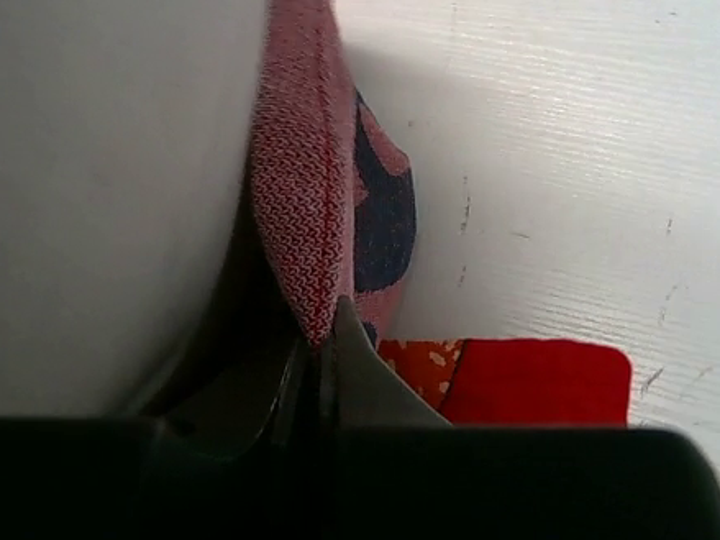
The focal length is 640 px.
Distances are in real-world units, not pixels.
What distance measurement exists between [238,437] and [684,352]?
0.302 metres

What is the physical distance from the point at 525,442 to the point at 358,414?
0.162 ft

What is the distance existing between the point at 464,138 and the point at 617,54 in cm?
10.0

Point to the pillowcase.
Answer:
[302, 164]

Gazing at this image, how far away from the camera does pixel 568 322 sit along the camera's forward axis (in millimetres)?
335

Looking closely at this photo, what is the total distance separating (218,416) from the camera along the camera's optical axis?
0.262 feet

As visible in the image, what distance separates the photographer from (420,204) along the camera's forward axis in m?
0.374

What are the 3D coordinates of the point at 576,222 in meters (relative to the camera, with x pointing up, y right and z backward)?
(0.026, 0.117, -0.349)

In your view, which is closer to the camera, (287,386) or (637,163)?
(287,386)

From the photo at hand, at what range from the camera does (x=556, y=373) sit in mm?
329

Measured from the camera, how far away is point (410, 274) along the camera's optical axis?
0.363m

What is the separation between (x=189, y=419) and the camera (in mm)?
79

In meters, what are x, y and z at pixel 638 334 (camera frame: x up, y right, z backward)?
(-0.032, 0.140, -0.325)

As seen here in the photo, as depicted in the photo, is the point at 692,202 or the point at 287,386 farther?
the point at 692,202

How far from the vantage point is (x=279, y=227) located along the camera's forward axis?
0.124 metres

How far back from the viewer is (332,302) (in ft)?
0.408

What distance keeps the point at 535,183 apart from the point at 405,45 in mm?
127
